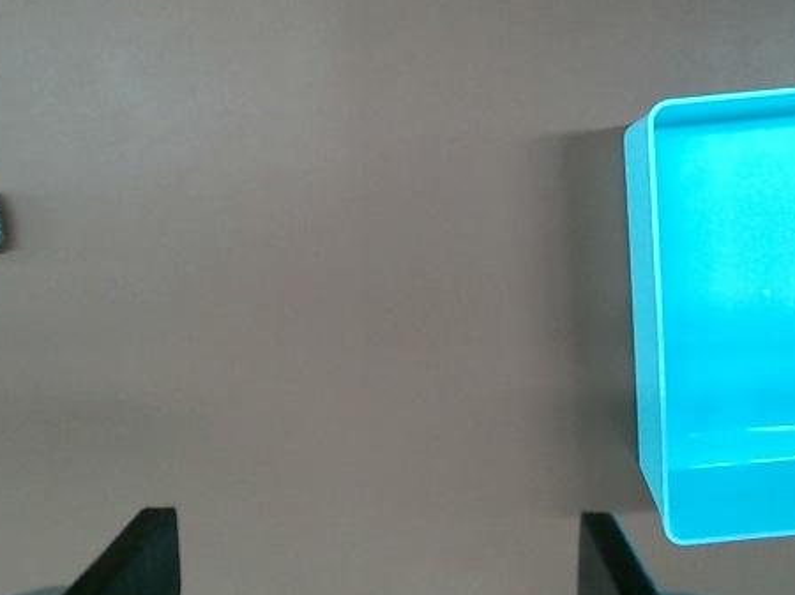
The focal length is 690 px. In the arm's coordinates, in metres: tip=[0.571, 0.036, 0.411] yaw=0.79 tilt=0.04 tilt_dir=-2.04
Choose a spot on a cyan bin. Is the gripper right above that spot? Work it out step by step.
Cyan bin: at (638, 313)
Spot straight below the gripper: (428, 289)
Offset right in the image ≈ 0.165 m
Offset up in the image ≈ -0.018 m
Image right, in the arm's axes = (cos(yaw), sin(yaw)) = (cos(0.79), sin(0.79)) = (0.704, 0.710)
Image up, in the arm's axes = (-sin(yaw), cos(yaw)) = (-0.710, 0.704)
Move = offset right · image right + offset up · image up = 0.165 · (0.704, 0.710) + (-0.018) · (-0.710, 0.704) = (0.129, 0.104) m
Target = tip + move = (0.571, 0.036) + (0.129, 0.104) = (0.700, 0.140) m
Distance to move = √(0.129² + 0.104²) = 0.166 m
Lined up (within 0.02 m)? 0.166 ≥ 0.02, so no
